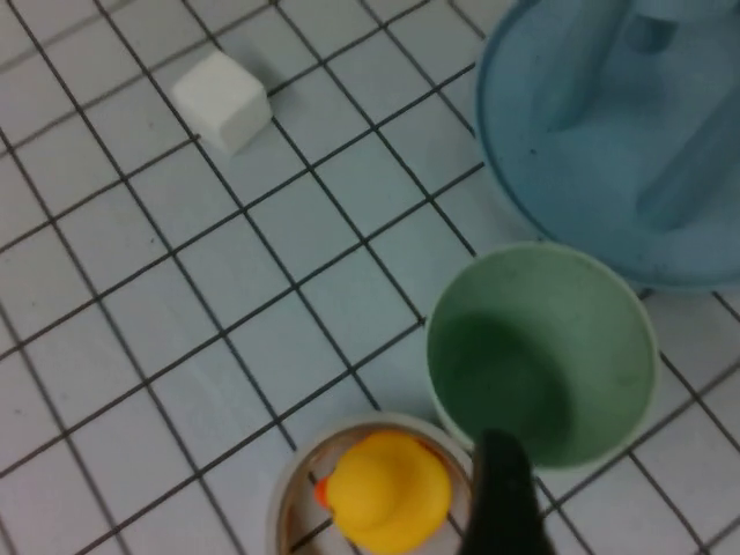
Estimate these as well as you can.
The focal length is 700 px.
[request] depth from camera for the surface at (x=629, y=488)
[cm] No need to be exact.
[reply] 31 cm.
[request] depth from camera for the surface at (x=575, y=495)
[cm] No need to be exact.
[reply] 31 cm.
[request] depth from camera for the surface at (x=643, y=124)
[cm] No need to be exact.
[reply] 37 cm.
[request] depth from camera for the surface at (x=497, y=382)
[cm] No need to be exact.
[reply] 32 cm.
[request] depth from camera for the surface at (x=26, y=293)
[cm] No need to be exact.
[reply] 34 cm.
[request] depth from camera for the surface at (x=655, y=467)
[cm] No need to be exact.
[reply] 31 cm.
